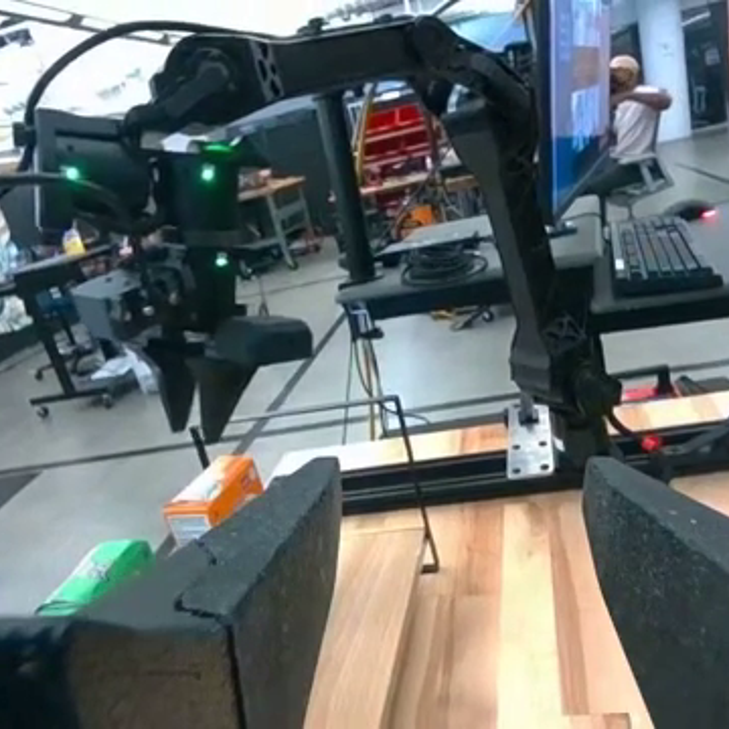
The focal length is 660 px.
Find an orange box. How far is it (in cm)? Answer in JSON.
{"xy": [225, 487], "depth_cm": 50.8}
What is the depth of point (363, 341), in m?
1.290
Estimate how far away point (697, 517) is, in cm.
8.1
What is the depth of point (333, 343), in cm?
434.3
